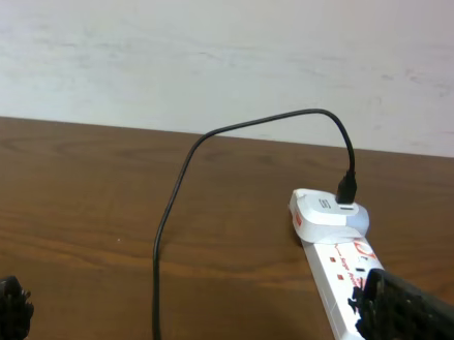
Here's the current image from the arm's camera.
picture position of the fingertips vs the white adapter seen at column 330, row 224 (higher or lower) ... Lower.
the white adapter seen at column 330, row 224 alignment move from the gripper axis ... Right by 14.1 cm; down by 10.4 cm.
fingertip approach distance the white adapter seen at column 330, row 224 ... 21.2 cm.
